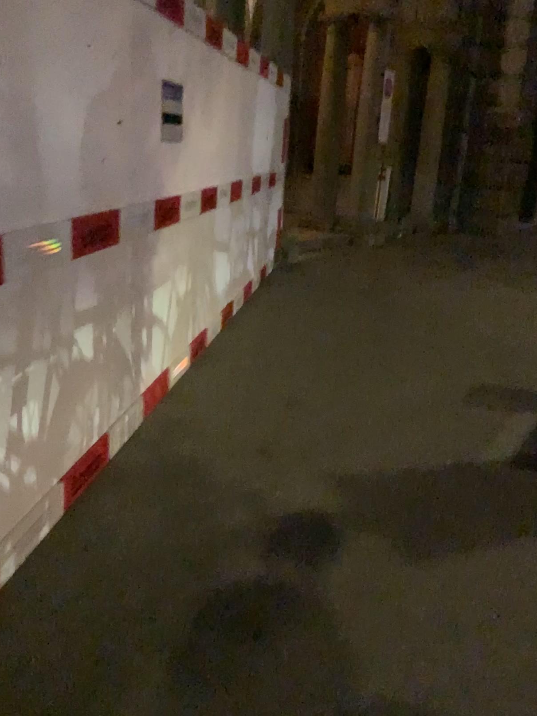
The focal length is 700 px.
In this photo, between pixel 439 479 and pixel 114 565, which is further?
pixel 439 479

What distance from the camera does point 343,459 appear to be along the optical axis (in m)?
3.41

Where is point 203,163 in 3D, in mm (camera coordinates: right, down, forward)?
(-414, -1241, 4521)

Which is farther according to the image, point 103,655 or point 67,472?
point 67,472

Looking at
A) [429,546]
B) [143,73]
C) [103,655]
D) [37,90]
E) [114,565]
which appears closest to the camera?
[37,90]

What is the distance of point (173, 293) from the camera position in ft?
13.7

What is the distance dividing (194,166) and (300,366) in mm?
1444

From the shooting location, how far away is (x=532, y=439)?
150 inches

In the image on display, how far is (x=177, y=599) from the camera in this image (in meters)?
2.28

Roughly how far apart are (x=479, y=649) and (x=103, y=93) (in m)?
2.45

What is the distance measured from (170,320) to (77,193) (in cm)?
169

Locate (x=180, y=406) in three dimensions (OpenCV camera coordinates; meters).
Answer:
(-0.49, 0.27, 3.90)

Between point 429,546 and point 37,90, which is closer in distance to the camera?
point 37,90

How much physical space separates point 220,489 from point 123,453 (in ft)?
1.84

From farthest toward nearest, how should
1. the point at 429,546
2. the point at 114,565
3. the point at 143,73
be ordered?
1. the point at 143,73
2. the point at 429,546
3. the point at 114,565

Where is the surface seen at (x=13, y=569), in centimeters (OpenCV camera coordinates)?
(-87, 72, 238)

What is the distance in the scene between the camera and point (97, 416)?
315 cm

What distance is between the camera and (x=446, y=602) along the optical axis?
2367 mm

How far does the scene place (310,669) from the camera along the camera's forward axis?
2021 millimetres

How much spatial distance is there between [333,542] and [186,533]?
0.56 meters

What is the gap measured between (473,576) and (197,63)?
3.22m

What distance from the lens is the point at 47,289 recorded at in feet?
7.81

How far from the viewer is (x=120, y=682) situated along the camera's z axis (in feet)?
6.29
